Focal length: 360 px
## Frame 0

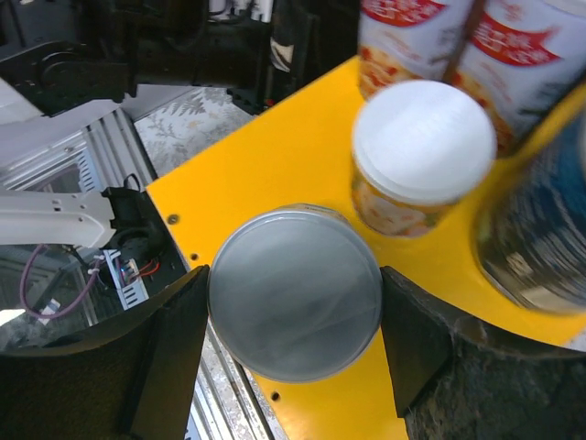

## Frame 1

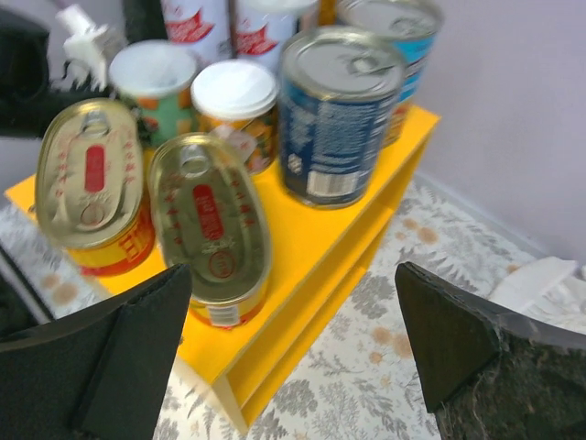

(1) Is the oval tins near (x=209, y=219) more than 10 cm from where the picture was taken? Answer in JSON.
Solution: {"value": true}
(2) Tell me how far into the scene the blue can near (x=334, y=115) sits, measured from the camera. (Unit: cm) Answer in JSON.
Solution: {"value_cm": 22.6}
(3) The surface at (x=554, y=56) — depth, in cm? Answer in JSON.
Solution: {"value_cm": 53.2}
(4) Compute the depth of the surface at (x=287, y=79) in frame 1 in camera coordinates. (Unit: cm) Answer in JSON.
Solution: {"value_cm": 23.1}
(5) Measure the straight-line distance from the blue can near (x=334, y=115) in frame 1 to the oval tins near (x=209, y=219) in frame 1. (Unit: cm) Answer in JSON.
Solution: {"value_cm": 10.5}
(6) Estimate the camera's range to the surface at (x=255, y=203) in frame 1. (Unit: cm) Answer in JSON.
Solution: {"value_cm": 24.6}
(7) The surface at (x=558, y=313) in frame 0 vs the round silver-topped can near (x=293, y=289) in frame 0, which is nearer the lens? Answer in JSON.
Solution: {"value": "round silver-topped can near (x=293, y=289) in frame 0"}
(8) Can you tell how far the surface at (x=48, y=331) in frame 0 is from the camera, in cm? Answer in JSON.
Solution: {"value_cm": 59.5}
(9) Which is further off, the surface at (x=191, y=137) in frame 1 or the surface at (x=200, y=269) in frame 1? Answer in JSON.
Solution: {"value": "surface at (x=191, y=137) in frame 1"}
